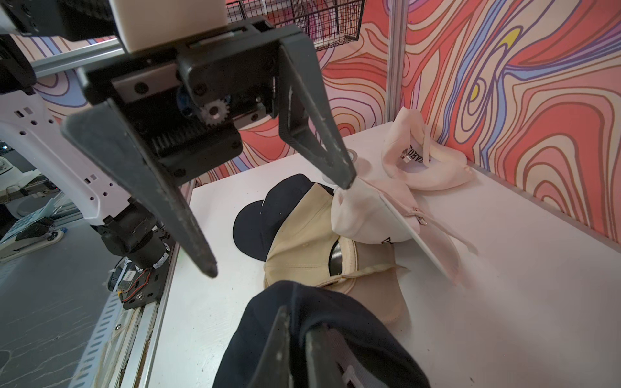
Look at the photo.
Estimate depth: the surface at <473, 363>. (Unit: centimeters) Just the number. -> 26.5
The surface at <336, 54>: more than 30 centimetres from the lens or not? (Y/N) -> Y
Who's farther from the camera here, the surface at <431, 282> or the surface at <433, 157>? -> surface at <433, 157>
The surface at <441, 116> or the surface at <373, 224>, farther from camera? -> surface at <441, 116>
